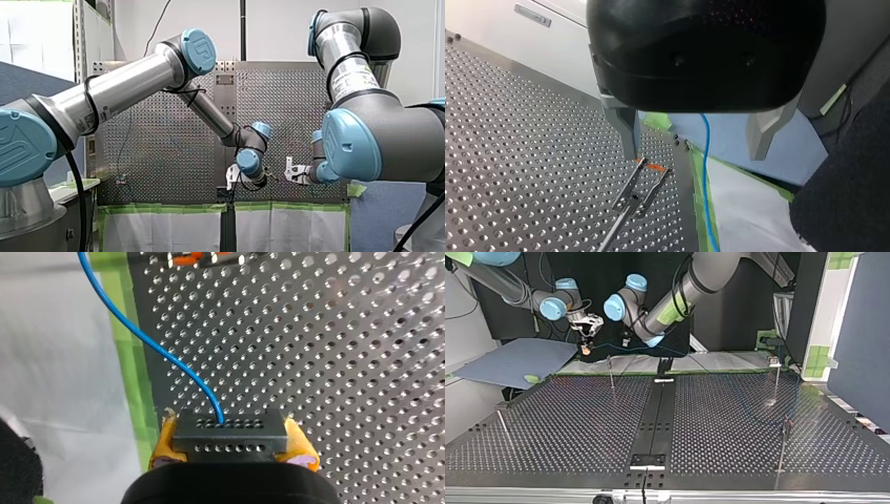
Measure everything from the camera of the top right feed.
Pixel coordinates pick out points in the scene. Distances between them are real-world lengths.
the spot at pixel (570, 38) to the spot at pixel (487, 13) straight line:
267 mm.
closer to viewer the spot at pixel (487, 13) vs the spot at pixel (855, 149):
The spot at pixel (855, 149).
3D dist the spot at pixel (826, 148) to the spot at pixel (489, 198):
1055 mm.
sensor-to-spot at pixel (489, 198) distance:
365 mm.
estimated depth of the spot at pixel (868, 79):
1050 mm.
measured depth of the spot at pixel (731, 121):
999 mm.
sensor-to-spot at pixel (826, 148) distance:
1111 mm.
